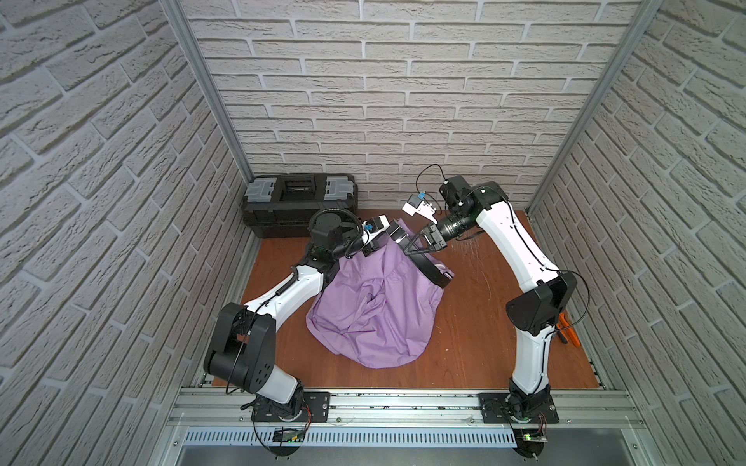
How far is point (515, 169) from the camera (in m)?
1.123
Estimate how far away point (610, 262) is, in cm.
83.4
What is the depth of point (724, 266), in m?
0.554
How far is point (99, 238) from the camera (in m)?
0.539
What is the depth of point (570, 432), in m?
0.727
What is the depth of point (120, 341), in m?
0.591
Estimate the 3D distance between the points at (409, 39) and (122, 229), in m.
0.833
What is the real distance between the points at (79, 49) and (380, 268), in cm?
76.2
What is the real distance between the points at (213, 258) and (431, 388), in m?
0.795
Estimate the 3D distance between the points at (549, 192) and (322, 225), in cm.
97.9
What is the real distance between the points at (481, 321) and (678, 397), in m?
0.458
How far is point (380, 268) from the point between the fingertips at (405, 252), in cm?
16.1
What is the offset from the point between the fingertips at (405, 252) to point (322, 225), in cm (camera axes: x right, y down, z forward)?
-19.3, -6.7, -6.9
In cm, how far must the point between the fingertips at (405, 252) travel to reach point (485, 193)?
23.8
